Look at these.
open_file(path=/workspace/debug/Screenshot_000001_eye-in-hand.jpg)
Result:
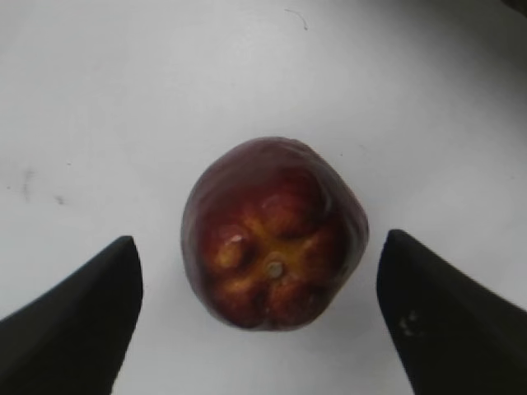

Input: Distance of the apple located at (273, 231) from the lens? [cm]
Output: The estimated depth of the apple located at (273, 231) from the camera is 11.2 cm.
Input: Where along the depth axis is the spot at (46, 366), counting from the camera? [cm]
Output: The range from the camera to the spot at (46, 366) is 6.9 cm.
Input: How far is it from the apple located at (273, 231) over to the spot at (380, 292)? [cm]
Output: The apple located at (273, 231) and the spot at (380, 292) are 3.8 cm apart.
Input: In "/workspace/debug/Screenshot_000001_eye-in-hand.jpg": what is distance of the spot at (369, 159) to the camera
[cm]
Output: Looking through the camera, the spot at (369, 159) is about 18.3 cm away.
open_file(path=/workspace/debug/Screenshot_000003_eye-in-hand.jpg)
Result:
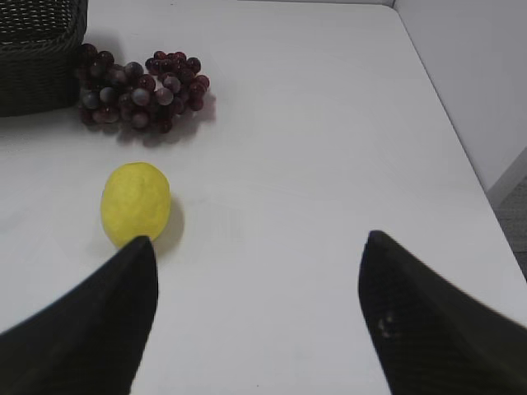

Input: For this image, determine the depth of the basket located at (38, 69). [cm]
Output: From the lens, the basket located at (38, 69) is about 39.9 cm away.
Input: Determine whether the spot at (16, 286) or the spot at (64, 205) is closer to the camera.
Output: The nearer to the camera, of the spot at (16, 286) and the spot at (64, 205), is the spot at (16, 286).
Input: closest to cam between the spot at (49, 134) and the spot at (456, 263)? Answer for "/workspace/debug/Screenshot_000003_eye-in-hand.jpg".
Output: Between the spot at (49, 134) and the spot at (456, 263), the one that comes first in depth is the spot at (456, 263).
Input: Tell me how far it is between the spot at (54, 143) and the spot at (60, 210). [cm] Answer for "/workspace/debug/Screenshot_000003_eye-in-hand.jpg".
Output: The 3D distance between the spot at (54, 143) and the spot at (60, 210) comes to 9.0 cm.
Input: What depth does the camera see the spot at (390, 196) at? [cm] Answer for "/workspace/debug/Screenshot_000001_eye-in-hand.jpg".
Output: The estimated depth of the spot at (390, 196) from the camera is 18.5 cm.
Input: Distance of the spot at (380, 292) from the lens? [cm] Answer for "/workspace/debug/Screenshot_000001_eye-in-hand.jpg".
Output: Along the camera's viewing axis, the spot at (380, 292) is 12.0 cm out.
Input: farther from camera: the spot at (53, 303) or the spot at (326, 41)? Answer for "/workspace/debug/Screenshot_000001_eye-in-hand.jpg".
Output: Of the spot at (53, 303) and the spot at (326, 41), the more remote from the camera is the spot at (326, 41).
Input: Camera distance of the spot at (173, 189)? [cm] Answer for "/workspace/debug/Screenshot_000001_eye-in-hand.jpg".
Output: The spot at (173, 189) sits 19.2 cm from the camera.
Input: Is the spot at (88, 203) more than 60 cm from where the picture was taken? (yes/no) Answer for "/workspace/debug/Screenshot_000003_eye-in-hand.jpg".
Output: no
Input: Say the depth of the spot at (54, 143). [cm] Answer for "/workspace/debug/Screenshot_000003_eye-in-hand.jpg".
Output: The camera sees the spot at (54, 143) at a depth of 43.4 cm.
